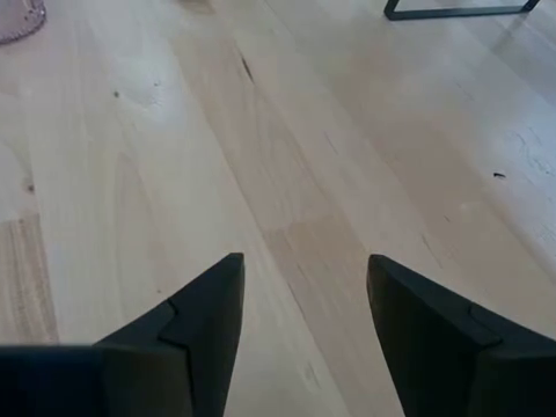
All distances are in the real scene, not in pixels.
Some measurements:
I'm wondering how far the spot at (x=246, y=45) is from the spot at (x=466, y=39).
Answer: 214 mm
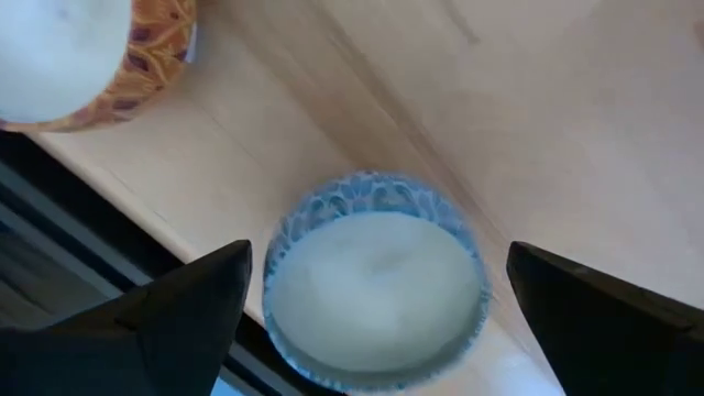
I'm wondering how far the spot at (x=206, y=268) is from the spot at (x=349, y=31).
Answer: 74 mm
